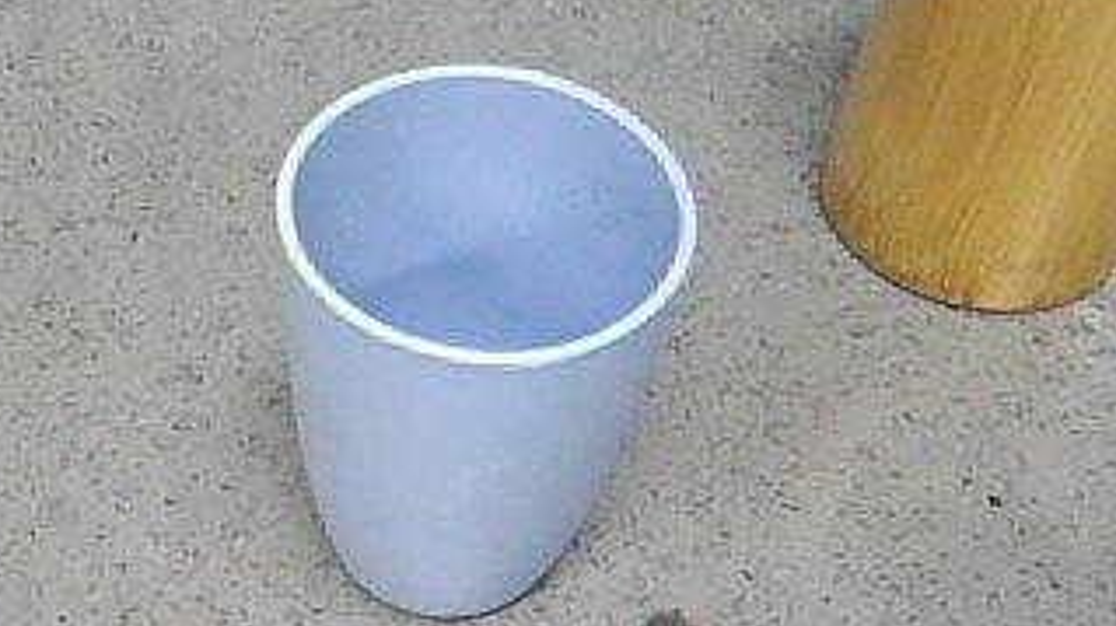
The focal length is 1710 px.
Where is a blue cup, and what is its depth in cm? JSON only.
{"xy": [488, 225], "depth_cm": 36.7}
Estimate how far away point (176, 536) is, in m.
0.398
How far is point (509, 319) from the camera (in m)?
0.384
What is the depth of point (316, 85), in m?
0.499
